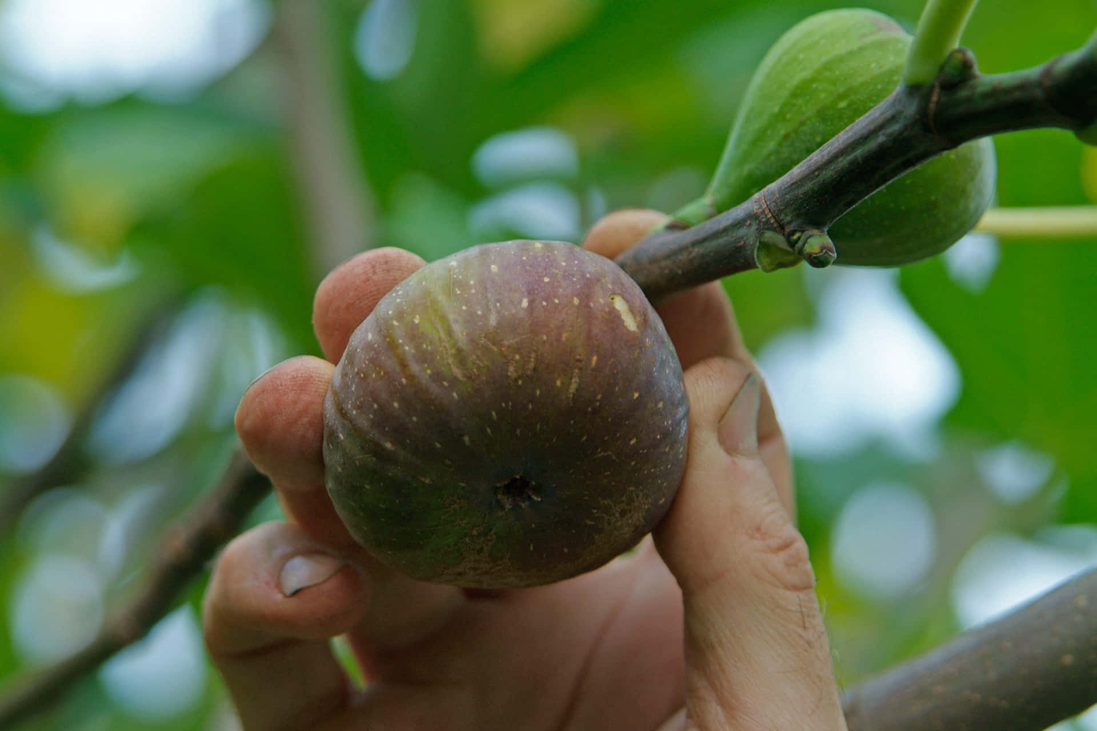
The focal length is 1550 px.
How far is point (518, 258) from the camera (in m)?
0.217
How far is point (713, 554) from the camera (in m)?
0.236
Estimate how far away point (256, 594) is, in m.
0.250
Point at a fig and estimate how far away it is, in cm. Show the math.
Pixel: (505, 419)
Edges: (337, 511), (666, 333)
Apparent size = √((666 − 337)² + (511 − 333)²) = 374 px
Actual size ≈ 5.2 cm
Depth = focal length × actual size / apparent size = 1550 × 5.2 / 374 = 21.6 cm
